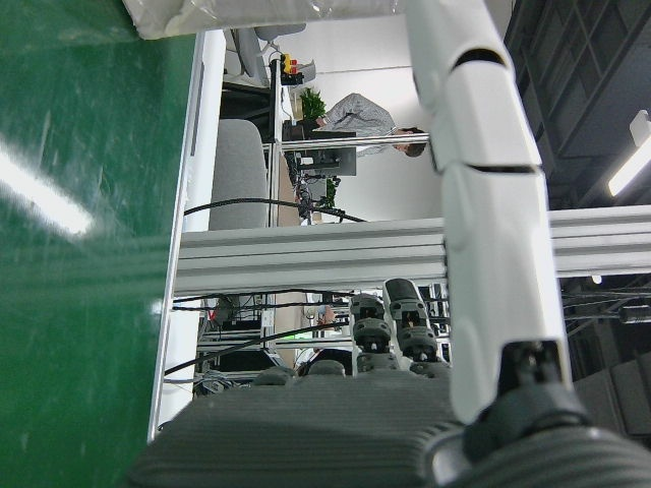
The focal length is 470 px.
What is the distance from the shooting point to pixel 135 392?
277 mm

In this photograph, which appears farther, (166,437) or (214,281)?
(214,281)

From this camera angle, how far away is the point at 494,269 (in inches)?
3.17

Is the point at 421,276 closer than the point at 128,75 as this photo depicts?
No

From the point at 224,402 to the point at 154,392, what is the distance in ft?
0.78

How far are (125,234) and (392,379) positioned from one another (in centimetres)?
21.9

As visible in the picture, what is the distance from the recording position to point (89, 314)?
23.1cm

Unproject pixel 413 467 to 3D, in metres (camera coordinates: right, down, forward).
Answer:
(0.013, 0.034, 0.072)

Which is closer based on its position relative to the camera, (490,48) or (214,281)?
(490,48)

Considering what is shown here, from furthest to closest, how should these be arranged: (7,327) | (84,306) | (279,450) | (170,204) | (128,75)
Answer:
(170,204) → (128,75) → (84,306) → (7,327) → (279,450)

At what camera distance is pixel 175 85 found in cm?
36.3

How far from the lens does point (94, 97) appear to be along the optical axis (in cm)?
24.4

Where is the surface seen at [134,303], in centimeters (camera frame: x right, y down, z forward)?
(-11.4, 3.3, 28.0)

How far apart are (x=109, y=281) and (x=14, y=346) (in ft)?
0.25

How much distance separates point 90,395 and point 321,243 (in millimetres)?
281

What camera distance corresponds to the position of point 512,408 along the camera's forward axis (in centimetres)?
7.4

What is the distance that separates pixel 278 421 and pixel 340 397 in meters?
0.01

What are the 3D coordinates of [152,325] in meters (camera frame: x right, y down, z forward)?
(-0.112, 0.050, 0.303)

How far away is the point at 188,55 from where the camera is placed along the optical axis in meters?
0.40

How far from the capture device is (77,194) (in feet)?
0.74

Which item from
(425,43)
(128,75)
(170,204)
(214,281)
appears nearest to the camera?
(425,43)

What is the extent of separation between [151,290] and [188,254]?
6.63 inches

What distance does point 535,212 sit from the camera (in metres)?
0.08
